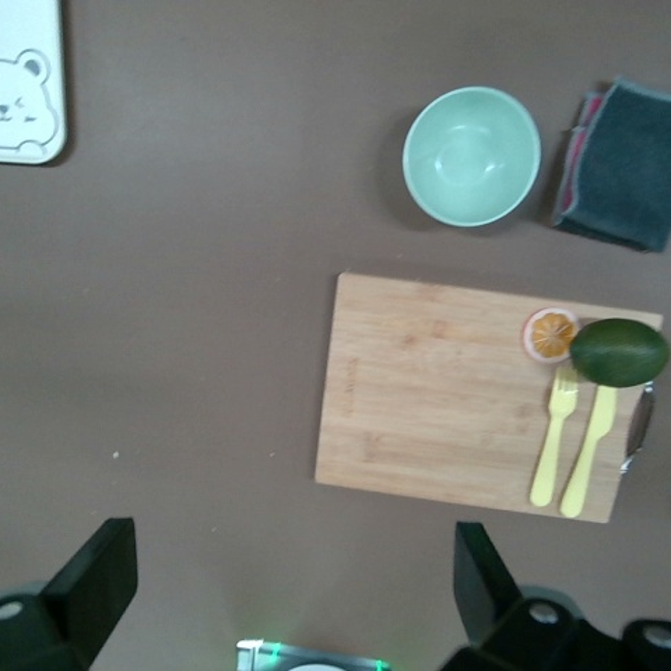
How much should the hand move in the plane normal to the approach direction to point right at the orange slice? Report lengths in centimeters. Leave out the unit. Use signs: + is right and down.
[22.9, -2.1]
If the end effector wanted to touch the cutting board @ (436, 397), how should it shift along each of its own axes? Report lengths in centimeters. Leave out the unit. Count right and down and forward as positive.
[12.2, 5.1, 40.8]
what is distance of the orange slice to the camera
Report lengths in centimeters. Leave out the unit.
54.6
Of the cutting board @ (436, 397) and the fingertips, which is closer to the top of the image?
the cutting board @ (436, 397)
